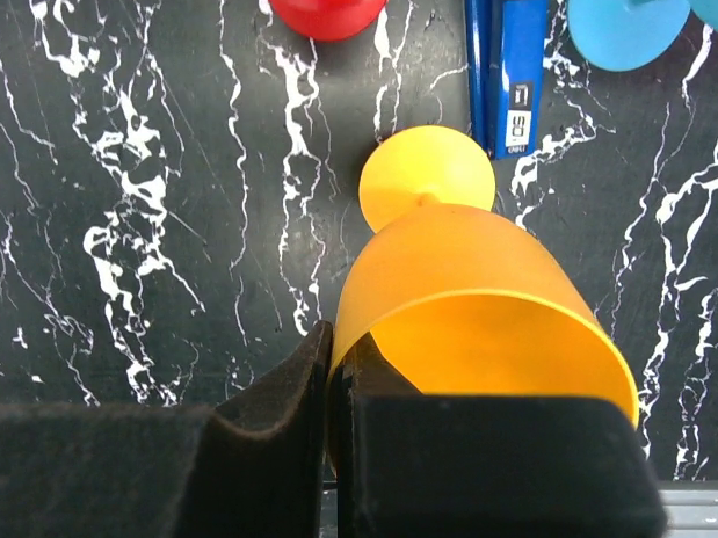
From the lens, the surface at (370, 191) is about 25.0 centimetres away.
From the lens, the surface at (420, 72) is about 27.7 centimetres away.
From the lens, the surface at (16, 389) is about 33.7 centimetres away.
